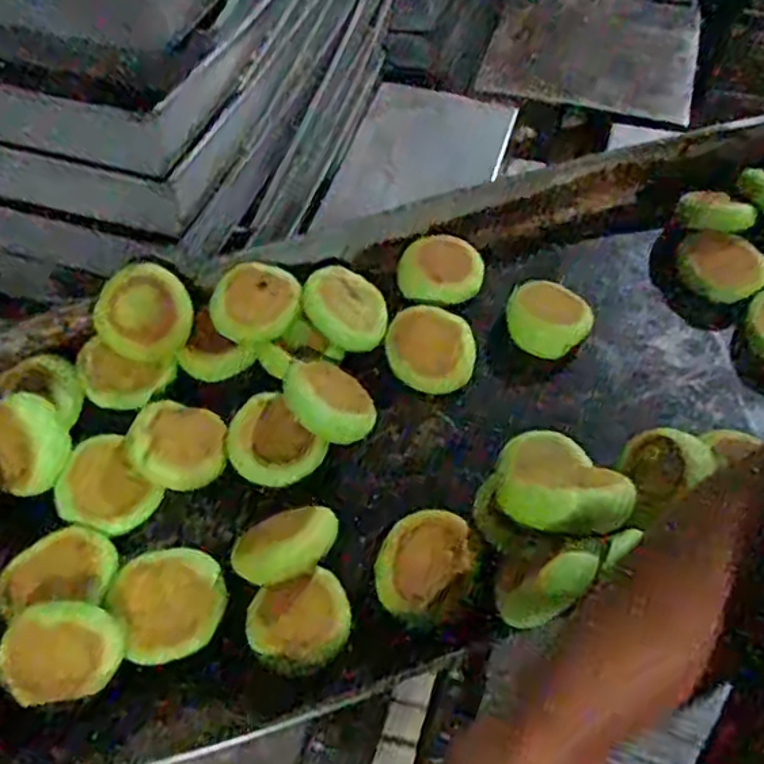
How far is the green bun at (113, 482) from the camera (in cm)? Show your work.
Edges: (74, 448), (135, 528)
True size ~ 8.1 cm
Size in pixels = sqrt((135 - 74)**2 + (528 - 448)**2) = 101 px
Focal length ~ 800 px
Distance from the camera = focal length * true size / size in pixels = 800 * 8.1 / 101 = 64.2 cm
